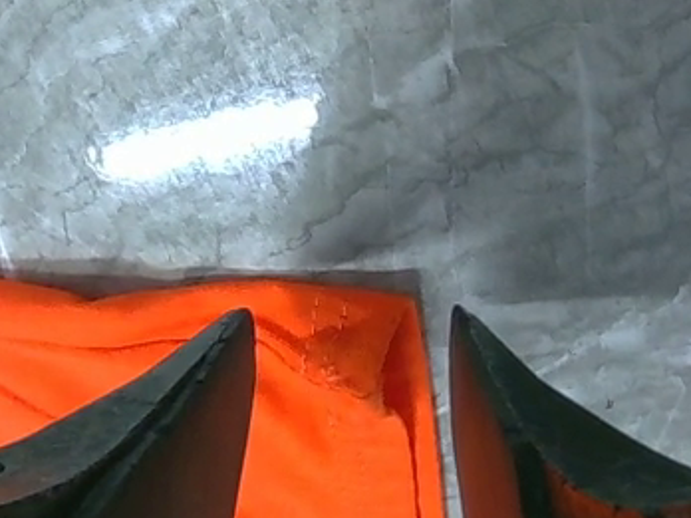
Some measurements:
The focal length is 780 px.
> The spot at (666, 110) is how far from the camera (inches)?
Maybe 5.0 in.
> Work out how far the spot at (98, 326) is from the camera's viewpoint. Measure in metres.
Roughly 0.181 m from the viewpoint.
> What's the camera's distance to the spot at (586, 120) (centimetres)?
Approximately 13.0 cm.
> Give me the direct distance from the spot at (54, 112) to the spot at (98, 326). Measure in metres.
Roughly 0.052 m.
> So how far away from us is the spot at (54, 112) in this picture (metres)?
It's 0.154 m away.
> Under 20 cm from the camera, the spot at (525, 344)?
Yes
